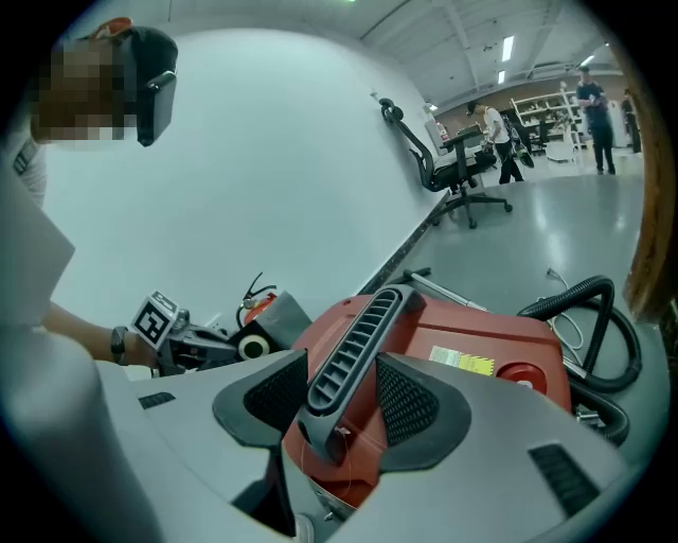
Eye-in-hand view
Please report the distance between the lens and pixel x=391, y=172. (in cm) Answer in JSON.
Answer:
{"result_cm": 102.9}
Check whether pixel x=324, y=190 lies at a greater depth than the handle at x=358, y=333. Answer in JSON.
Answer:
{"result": true}
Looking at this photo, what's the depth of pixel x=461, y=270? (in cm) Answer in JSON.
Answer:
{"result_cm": 71.8}
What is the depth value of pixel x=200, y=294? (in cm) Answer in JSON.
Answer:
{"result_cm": 45.4}
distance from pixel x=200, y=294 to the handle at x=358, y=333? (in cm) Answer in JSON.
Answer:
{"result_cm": 60.9}
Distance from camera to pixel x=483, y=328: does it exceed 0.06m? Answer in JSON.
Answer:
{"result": true}
